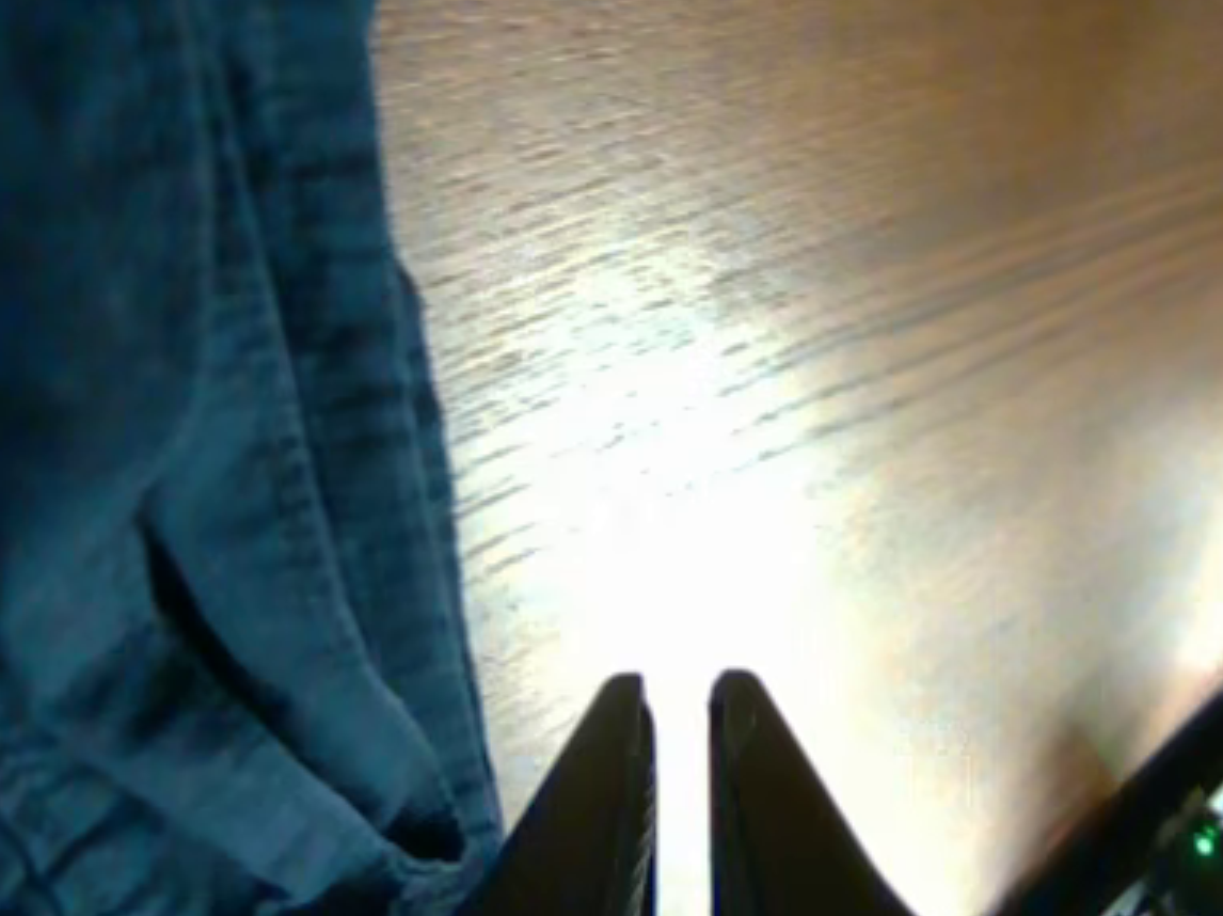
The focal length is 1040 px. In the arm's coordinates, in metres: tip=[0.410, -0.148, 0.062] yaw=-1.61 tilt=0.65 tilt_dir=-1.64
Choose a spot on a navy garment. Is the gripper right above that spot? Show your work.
Navy garment: pixel (72, 699)
Spot straight below the gripper: (371, 407)
Error right in the picture ≈ -0.046 m
Error up in the picture ≈ -0.029 m
Picture right, in the arm's axes = (cos(yaw), sin(yaw)) = (cos(-1.61), sin(-1.61)) = (-0.039, -0.999)
Picture up, in the arm's axes = (-sin(yaw), cos(yaw)) = (0.999, -0.039)
Move = error right × picture right + error up × picture up = -0.046 × (-0.039, -0.999) + (-0.029) × (0.999, -0.039) = (-0.027, 0.047) m
Goal = tip + move = (0.410, -0.148) + (-0.027, 0.047) = (0.383, -0.101) m
Distance to move = √((-0.027)² + 0.047²) = 0.054 m
Lined up (within 0.02 m)? 0.054 ≥ 0.02, so no
